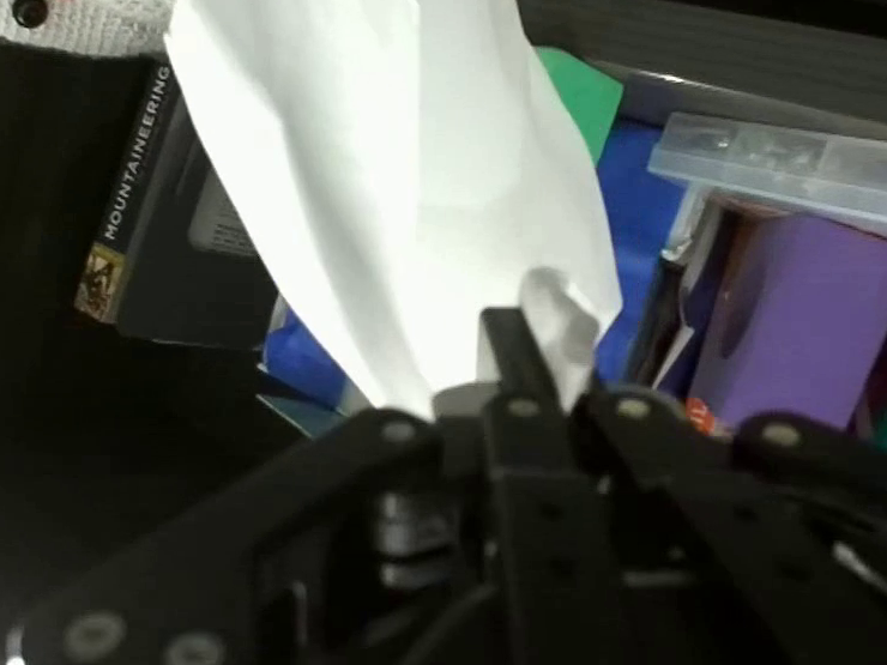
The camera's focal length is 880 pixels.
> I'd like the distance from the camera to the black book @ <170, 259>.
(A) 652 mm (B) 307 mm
(A) 652 mm
